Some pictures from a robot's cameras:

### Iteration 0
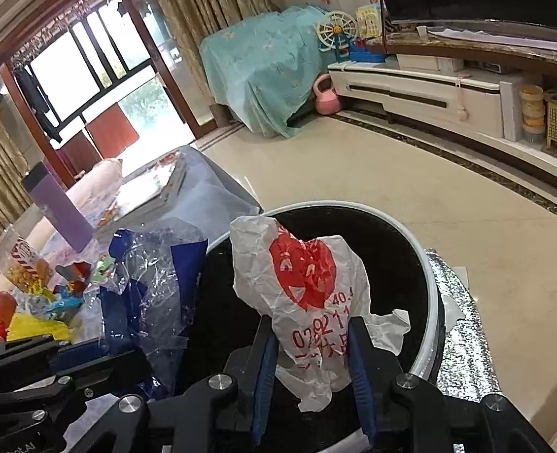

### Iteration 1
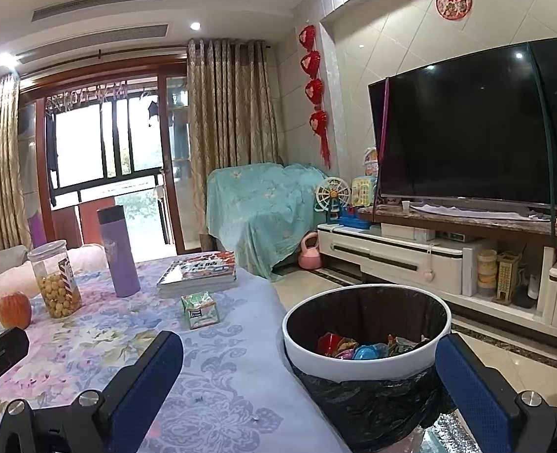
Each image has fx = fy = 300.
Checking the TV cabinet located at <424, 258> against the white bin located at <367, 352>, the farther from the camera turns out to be the TV cabinet.
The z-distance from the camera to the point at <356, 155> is 85.8 inches.
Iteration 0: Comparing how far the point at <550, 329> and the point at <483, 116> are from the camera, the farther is the point at <483, 116>.
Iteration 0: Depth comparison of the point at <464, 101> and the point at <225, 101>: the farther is the point at <225, 101>.
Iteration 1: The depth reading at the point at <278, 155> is 122.6 inches.
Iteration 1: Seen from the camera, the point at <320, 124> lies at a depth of 93.2 inches.
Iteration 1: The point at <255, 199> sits 87.7 inches from the camera.
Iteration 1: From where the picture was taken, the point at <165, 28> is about 87.8 inches away.
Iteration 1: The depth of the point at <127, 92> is 120.0 inches.
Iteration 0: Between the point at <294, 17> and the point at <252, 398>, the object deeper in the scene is the point at <294, 17>.
